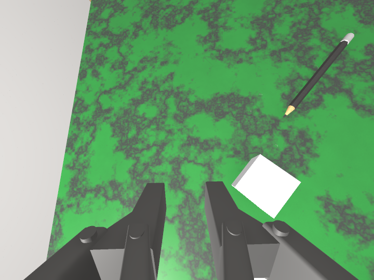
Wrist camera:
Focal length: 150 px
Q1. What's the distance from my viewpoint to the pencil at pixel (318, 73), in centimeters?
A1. That's 18.1 cm.

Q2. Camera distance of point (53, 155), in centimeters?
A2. I'd estimate 43.6 cm.

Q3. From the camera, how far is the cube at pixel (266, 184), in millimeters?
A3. 136 mm.

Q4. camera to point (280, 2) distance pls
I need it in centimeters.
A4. Around 22.5 cm.

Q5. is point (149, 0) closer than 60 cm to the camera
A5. yes

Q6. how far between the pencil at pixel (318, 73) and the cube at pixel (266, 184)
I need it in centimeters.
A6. That's roughly 15.7 cm.

